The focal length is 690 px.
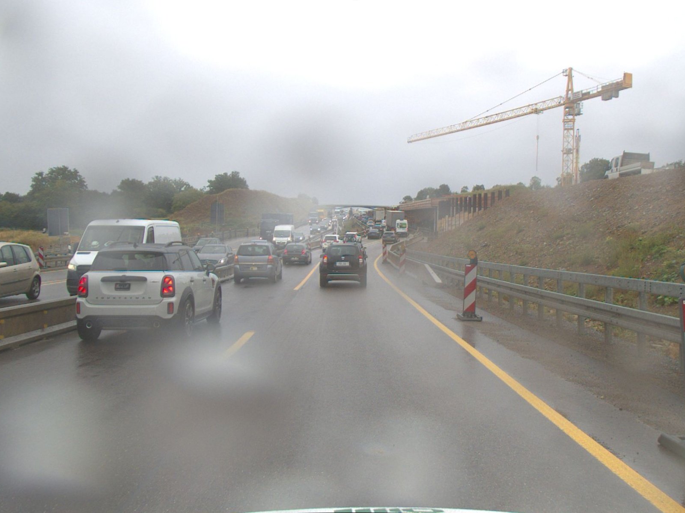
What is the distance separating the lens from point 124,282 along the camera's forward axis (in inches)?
415

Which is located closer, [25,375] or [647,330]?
[647,330]

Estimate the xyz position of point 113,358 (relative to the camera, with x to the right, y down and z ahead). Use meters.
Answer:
(-3.49, 1.48, 10.61)

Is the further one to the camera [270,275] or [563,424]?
[270,275]

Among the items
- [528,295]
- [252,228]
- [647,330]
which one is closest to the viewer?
[647,330]

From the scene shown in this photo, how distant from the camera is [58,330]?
10.5 m

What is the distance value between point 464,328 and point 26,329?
8.94 metres

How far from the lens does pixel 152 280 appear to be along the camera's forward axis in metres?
10.6

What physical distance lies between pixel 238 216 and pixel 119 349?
1741 cm

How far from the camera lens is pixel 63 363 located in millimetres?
10336

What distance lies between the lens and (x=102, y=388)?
1042cm

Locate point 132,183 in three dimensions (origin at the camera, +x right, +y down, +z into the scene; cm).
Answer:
(-318, -106, 1051)

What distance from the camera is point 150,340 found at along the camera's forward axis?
1052 cm

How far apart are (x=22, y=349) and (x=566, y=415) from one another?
7.86 meters

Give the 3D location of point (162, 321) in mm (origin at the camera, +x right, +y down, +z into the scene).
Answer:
(-2724, 945, 10532)

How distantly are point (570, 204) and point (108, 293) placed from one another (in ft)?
109

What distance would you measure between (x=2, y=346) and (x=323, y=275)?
1563 cm

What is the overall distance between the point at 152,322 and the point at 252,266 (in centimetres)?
1710

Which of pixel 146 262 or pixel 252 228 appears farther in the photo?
pixel 252 228

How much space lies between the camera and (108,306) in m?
10.5

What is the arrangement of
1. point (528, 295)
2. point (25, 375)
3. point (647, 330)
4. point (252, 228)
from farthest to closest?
point (252, 228) → point (528, 295) → point (25, 375) → point (647, 330)

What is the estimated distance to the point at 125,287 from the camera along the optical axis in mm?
10526

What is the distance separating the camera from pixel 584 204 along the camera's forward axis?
1461 inches
